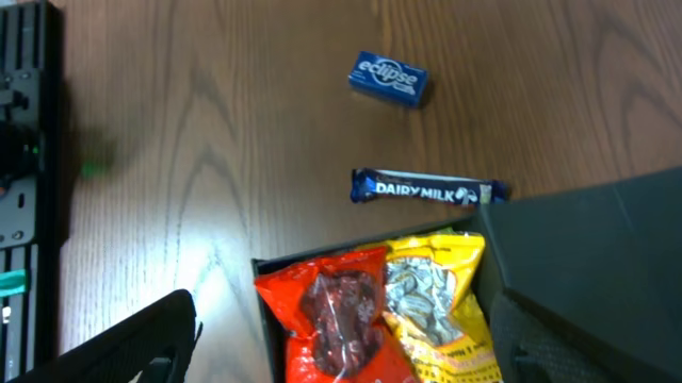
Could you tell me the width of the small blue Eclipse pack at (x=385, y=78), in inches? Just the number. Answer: 1.6
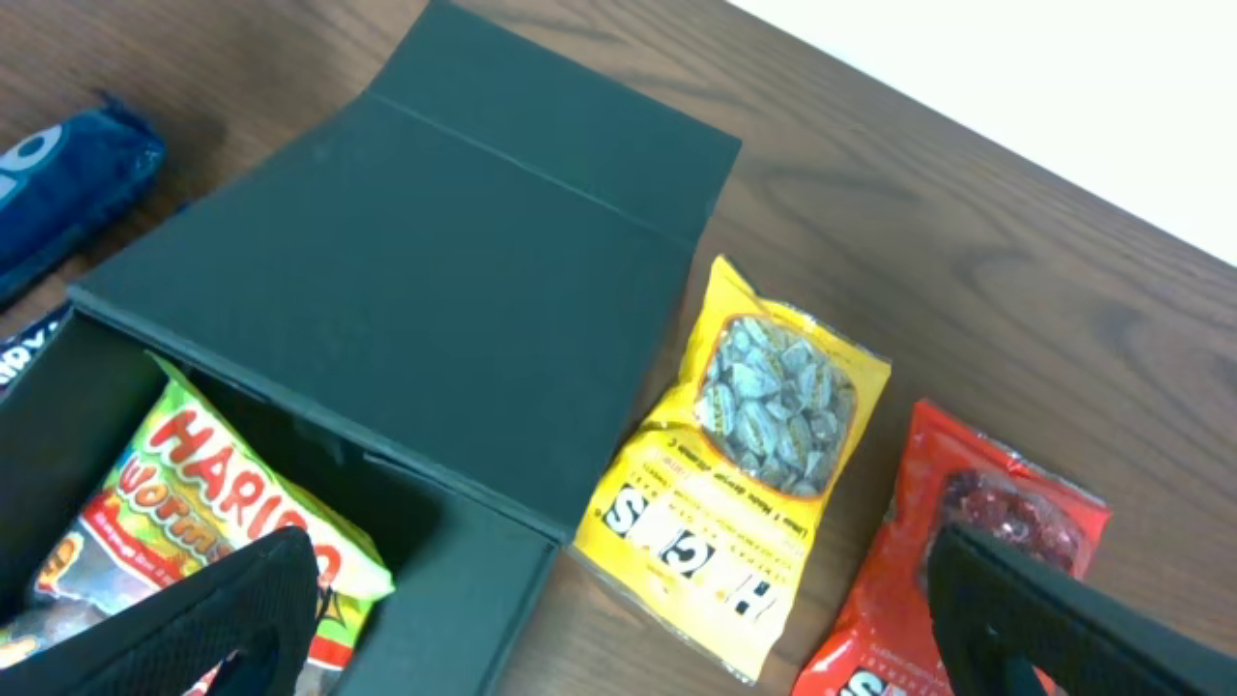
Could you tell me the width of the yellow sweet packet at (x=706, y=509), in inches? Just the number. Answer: 3.6
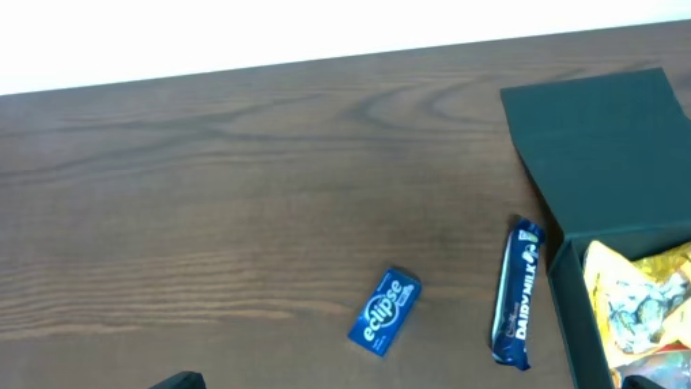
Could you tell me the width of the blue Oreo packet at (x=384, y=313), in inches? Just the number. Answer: 1.5
